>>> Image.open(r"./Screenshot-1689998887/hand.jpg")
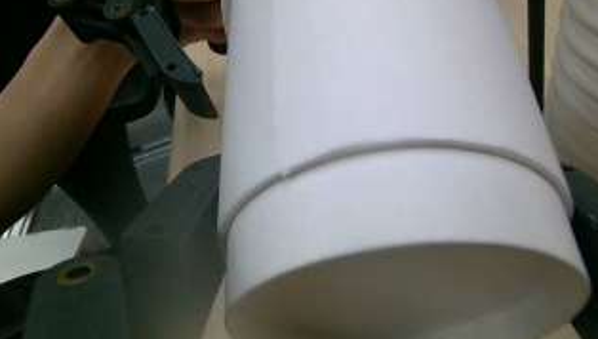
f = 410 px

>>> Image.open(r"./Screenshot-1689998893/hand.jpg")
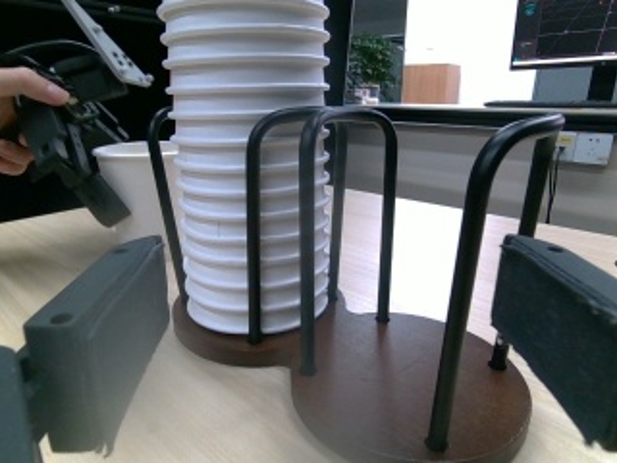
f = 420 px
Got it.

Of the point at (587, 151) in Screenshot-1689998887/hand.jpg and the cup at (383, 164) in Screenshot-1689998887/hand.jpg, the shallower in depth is the cup at (383, 164) in Screenshot-1689998887/hand.jpg.
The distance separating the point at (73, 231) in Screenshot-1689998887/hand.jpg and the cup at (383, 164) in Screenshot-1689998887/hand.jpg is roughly 39.3 inches.
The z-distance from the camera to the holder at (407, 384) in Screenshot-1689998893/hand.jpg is 7.4 inches.
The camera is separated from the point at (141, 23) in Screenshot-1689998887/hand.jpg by 5.7 inches.
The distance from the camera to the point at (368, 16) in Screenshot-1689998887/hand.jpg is 2.4 inches.
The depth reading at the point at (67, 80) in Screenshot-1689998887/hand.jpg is 10.8 inches.
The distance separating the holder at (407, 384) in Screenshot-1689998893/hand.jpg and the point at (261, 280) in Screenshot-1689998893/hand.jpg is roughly 3.4 inches.
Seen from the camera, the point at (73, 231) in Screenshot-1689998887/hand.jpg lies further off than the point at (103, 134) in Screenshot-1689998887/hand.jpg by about 20.1 inches.
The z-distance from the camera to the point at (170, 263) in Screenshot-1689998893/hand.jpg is 14.0 inches.
